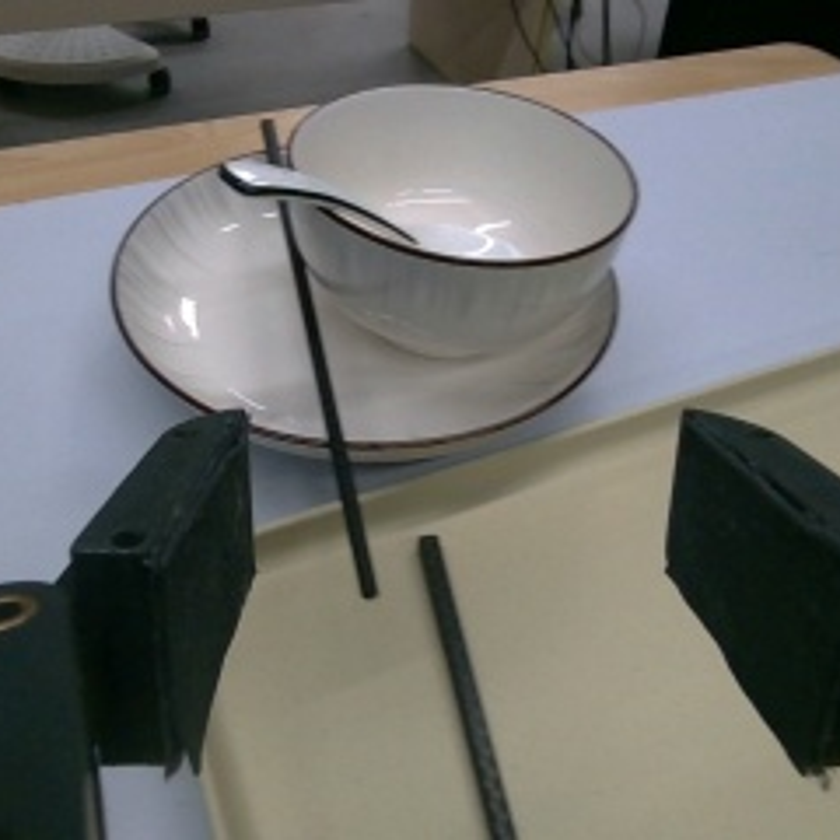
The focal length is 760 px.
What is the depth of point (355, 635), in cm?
20.7
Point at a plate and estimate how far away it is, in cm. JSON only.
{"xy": [204, 278], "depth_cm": 29.8}
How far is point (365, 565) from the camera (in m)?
0.197
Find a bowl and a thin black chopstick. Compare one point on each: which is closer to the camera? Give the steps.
Bowl: at (477, 166), depth ≈ 28.7 cm
Thin black chopstick: at (428, 551), depth ≈ 22.1 cm
Compare the depths: 22.1 < 28.7
Answer: thin black chopstick
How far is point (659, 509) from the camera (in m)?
0.243
